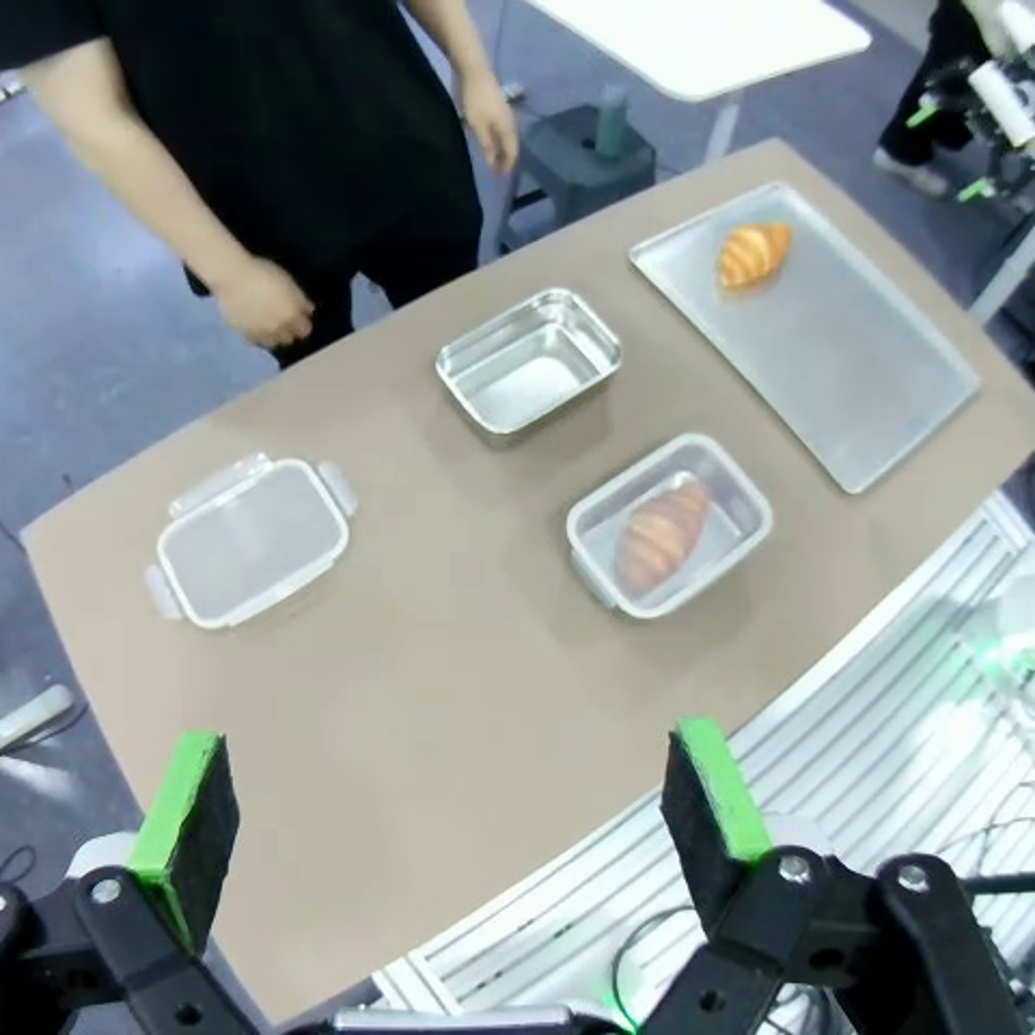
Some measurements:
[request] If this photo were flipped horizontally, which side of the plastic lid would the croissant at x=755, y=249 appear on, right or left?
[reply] Left
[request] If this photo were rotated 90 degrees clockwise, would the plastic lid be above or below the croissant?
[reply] Above
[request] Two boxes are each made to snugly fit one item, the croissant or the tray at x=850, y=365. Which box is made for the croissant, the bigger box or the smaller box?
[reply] The smaller box
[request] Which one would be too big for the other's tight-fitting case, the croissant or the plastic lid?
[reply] The plastic lid
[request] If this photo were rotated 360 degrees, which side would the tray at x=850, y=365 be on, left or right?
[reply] Right
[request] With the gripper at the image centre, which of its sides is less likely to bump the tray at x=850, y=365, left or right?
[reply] Left
